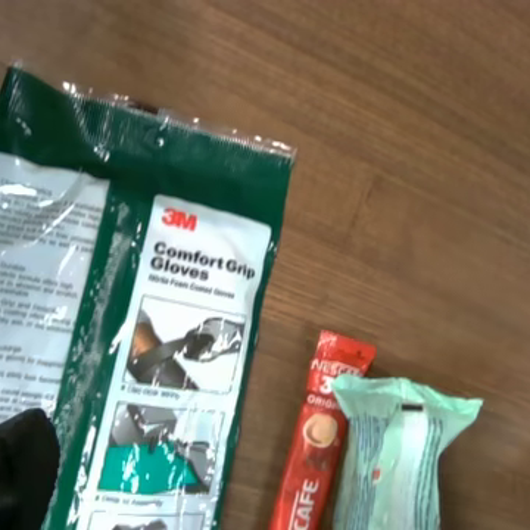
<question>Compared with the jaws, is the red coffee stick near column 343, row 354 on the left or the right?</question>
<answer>right</answer>
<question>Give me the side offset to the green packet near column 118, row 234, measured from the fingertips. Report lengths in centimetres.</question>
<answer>left by 8.4 centimetres</answer>
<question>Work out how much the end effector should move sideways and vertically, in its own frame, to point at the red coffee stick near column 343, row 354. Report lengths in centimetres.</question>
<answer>right by 1.9 centimetres, down by 8.0 centimetres</answer>
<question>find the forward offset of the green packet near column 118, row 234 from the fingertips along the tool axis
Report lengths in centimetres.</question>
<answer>roughly 12.6 centimetres</answer>
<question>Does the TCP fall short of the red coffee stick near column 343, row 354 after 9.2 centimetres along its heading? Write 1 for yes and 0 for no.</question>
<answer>1</answer>
